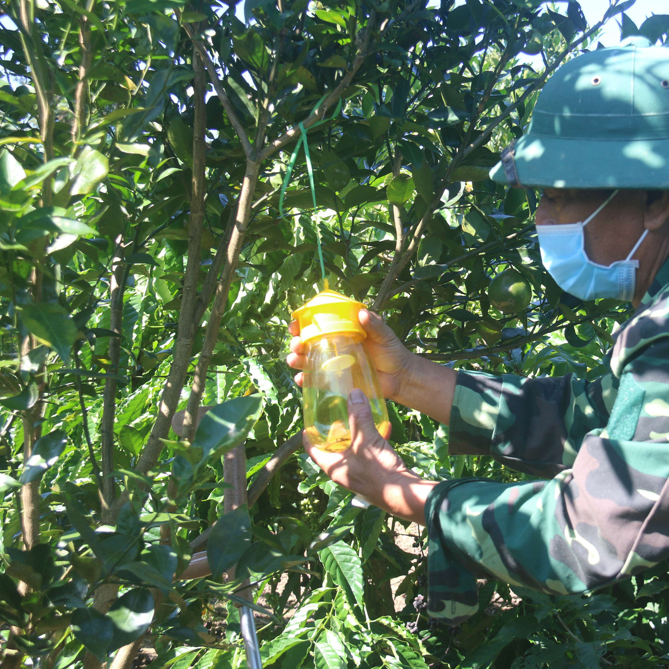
> I'd like the distance from the camera to the green pith helmet.
1183 millimeters
> What's the length of the vector from the trap yellow lid near (328, 316) to the transparent yellow bottle near (335, 369)?
111 millimeters
> what is distance of the point at (280, 65) to the camera
1252 millimeters
> What's the distance from my viewpoint to the trap yellow lid?
1254 millimeters
